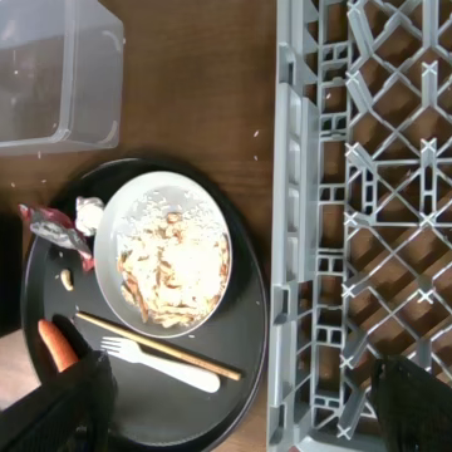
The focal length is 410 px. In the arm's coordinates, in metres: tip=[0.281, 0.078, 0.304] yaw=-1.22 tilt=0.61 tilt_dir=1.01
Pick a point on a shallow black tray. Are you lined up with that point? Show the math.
Shallow black tray: at (171, 418)
Spot straight below the gripper: (379, 277)
Offset right in the picture ≈ -0.232 m
Offset up in the picture ≈ -0.172 m
Picture right, in the arm's axes = (cos(yaw), sin(yaw)) = (cos(-1.22), sin(-1.22)) = (0.344, -0.939)
Picture up, in the arm's axes = (-sin(yaw), cos(yaw)) = (0.939, 0.344)
Move = offset right · picture right + offset up · picture up = -0.232 · (0.344, -0.939) + (-0.172) · (0.939, 0.344) = (-0.241, 0.159) m
Goal = tip + move = (0.281, 0.078) + (-0.241, 0.159) = (0.040, 0.237) m
Length of the move = √((-0.241)² + 0.159²) = 0.289 m
Lined up (within 0.02 m)? 0.289 ≥ 0.02, so no
